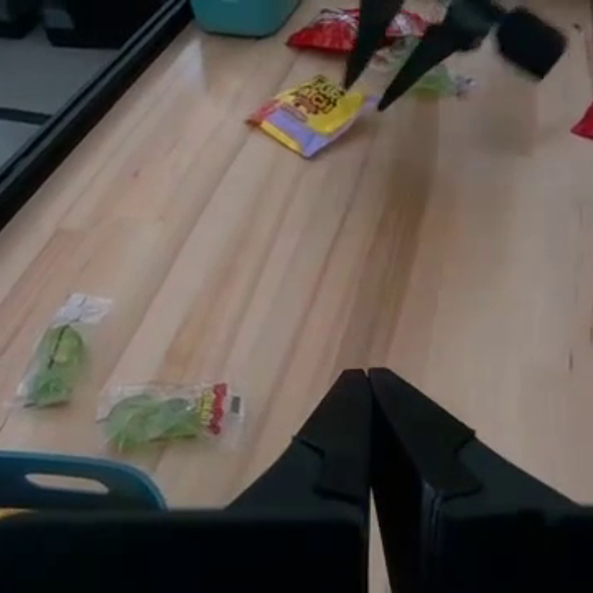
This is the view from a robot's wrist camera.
Prompt: To push the yellow candy packet at <312, 112> toward the small green packet at <55, 371>, should I put my hand on the right or left side of the yellow candy packet at <312, 112>, as seen from the camera?
Response: right

Prompt: Cutting a strip off one side of this photo to lose the small green packet at <55, 371> but keep the yellow candy packet at <312, 112>, which side should I cut, left or right?
Response: left

Prompt: A caption banner slides in from one edge of the photo. From which edge, bottom or top, must it come to cover the small green packet at <55, 371> before the yellow candy packet at <312, 112>?
Response: bottom

